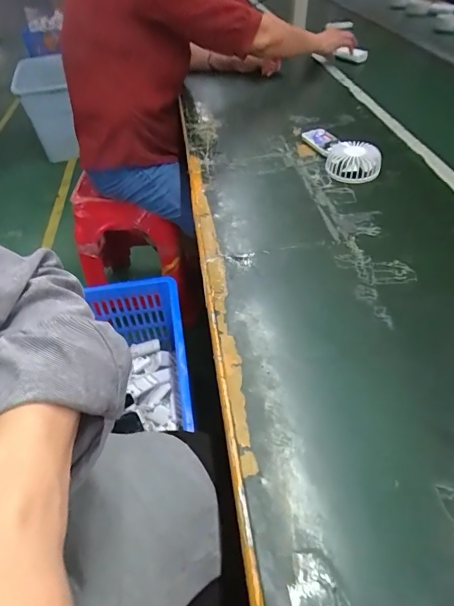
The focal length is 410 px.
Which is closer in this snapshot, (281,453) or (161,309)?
(281,453)

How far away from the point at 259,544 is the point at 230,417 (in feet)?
0.37

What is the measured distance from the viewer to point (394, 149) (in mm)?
684

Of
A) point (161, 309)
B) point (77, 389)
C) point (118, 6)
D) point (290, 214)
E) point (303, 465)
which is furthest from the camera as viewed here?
point (161, 309)

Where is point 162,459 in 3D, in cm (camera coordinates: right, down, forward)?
(-7.3, 17.9, 46.3)

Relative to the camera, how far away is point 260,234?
0.59 m

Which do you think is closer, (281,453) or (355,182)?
(281,453)

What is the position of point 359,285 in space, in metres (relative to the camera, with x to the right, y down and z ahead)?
(0.163, -0.021, 0.499)

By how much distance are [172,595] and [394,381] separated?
300 millimetres

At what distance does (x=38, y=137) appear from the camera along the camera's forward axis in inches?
82.44

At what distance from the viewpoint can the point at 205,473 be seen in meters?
0.47

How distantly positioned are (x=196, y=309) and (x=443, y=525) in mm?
923

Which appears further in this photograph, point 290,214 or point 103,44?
point 103,44

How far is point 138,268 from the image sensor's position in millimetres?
1559

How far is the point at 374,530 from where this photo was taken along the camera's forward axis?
0.31m

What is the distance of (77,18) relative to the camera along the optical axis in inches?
33.01

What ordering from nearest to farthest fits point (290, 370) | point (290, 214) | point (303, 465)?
point (303, 465) → point (290, 370) → point (290, 214)

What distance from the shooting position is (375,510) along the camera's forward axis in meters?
0.32

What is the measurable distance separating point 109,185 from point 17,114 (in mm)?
1420

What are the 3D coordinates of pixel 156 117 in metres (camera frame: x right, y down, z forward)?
(-0.156, -0.412, 0.901)

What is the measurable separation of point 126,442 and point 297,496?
22.6 cm

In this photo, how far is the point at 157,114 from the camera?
894 mm

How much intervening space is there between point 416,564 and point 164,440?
11.41 inches
